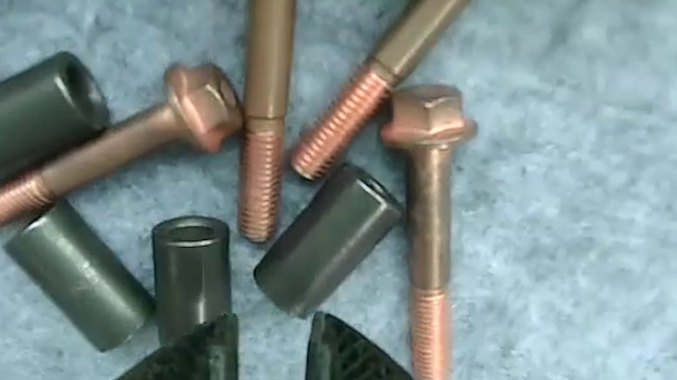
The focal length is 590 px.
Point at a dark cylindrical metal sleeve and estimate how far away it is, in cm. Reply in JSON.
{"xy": [60, 251], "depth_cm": 13.1}
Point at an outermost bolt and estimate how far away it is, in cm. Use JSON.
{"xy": [429, 124], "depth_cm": 11.8}
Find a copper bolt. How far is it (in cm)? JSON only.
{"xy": [200, 114], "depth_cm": 11.7}
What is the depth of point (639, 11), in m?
0.123
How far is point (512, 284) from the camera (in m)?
0.146
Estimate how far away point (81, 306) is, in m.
0.135
